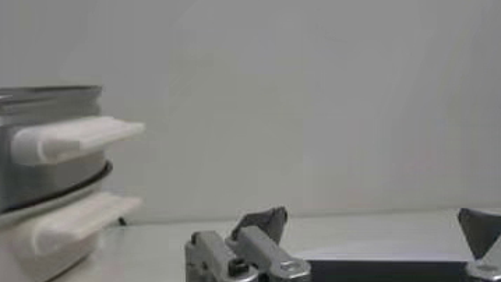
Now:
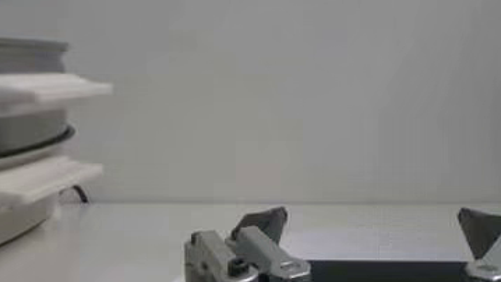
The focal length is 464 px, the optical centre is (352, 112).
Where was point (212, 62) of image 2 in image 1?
[233, 85]
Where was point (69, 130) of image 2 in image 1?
[107, 165]
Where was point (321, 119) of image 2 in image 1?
[340, 133]
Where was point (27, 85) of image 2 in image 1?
[71, 134]
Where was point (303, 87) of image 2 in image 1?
[321, 103]
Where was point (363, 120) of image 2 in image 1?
[381, 132]
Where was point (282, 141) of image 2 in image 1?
[304, 157]
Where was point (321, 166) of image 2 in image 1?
[343, 179]
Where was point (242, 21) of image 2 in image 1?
[259, 44]
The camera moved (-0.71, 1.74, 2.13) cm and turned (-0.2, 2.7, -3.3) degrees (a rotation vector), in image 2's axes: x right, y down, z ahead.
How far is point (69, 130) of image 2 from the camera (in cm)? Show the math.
Match in image 1: (107, 165)
Lens distortion: small
Corrected for the turn = (107, 165) rotated by (0.2, -2.7, 3.3) degrees = (76, 150)
Parallax in y = 150 - 130 = 20 px
Pixels from centre = 150 - 112 = 38 px
Depth = (focal length * move down - pixels from centre * move ahead) / parallax = (464 * 1.74 - 38 * 2.13) / 20 = (807.36 - 80.94) / 20 = 726.42 / 20 = 36.3 cm
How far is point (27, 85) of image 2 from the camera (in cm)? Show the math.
Match in image 1: (71, 134)
Lens distortion: small
Corrected for the turn = (71, 134) rotated by (0.2, -2.7, 3.3) degrees = (39, 116)
Parallax in y = 116 - 85 = 31 px
Pixels from centre = 116 - 112 = 4 px
Depth = (focal length * move down - pixels from centre * move ahead) / parallax = (464 * 1.74 - 4 * 2.13) / 31 = (807.36 - 8.52) / 31 = 798.84 / 31 = 25.8 cm
